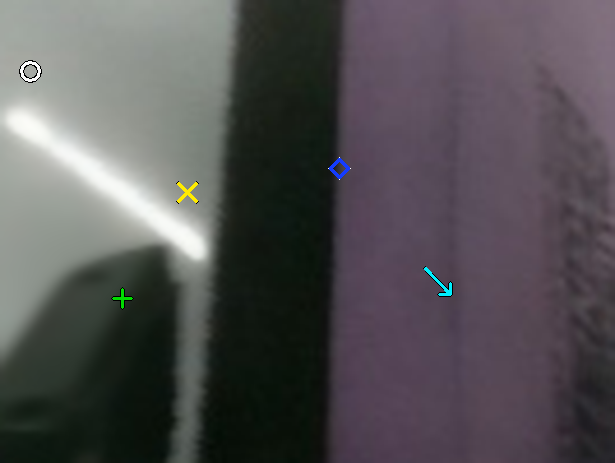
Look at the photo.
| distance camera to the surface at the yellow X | 13.8 cm |
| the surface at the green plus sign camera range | 8.7 cm |
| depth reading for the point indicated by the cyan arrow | 7.4 cm |
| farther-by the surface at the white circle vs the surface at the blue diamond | 6.2 cm |
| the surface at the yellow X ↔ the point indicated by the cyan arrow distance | 7.0 cm |
